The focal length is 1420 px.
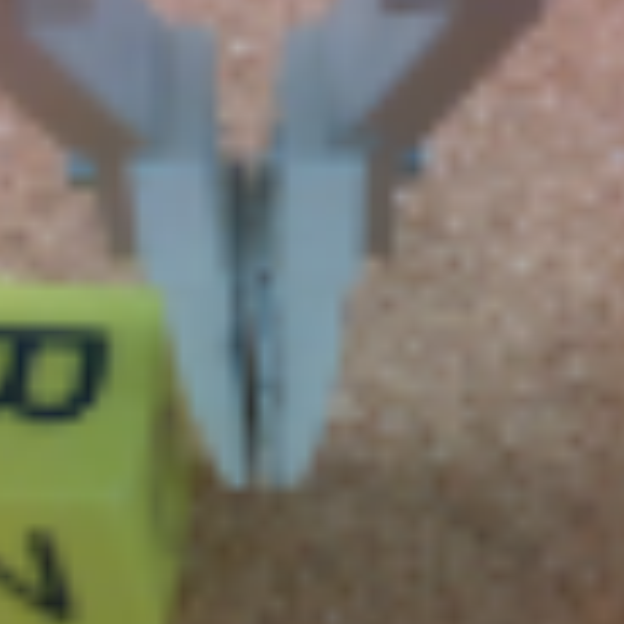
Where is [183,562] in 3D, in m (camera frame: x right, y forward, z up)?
(-0.017, 0.192, -0.034)

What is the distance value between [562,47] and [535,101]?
0.017 m

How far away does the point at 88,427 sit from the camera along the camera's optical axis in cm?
16.4

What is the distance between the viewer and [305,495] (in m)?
0.200

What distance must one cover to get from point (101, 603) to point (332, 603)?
32mm

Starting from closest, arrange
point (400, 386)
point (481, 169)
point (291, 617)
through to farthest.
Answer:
point (291, 617) → point (400, 386) → point (481, 169)

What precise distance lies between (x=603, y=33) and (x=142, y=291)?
129mm

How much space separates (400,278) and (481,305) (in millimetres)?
14

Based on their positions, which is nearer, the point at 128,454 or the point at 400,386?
the point at 128,454

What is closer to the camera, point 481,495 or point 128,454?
point 128,454

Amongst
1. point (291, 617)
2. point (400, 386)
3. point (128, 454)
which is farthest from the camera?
point (400, 386)

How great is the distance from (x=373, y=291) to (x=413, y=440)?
31mm

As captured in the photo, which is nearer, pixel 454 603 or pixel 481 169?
pixel 454 603

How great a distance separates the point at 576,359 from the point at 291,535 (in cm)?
5.3

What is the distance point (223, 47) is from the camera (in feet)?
0.885

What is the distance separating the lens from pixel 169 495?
0.593 ft

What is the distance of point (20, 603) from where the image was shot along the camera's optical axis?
0.174m

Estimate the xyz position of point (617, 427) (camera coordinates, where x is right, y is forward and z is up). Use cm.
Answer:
(4.4, 20.7, -1.7)

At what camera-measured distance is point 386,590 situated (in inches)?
7.43

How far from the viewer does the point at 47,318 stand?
6.89 inches

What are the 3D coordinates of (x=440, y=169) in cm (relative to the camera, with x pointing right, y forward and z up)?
(2.2, 24.6, 2.4)

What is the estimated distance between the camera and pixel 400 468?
203 millimetres

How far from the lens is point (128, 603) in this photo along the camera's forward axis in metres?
0.174
